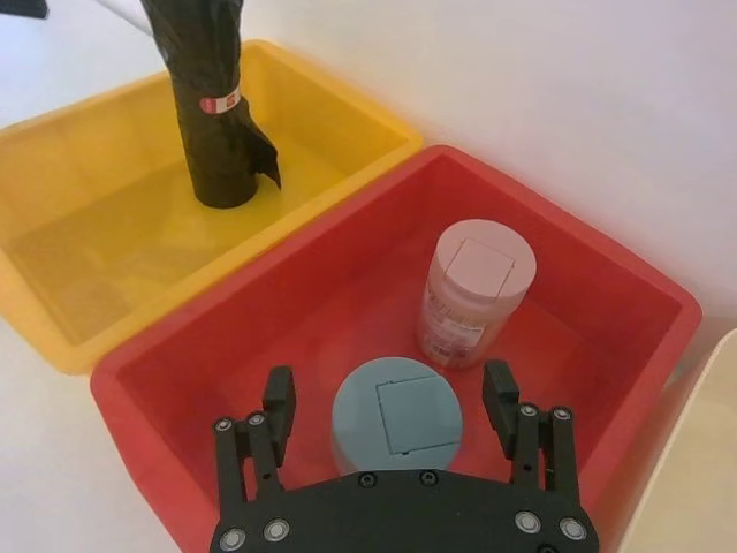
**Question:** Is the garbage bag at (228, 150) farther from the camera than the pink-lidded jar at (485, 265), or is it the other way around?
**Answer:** the garbage bag

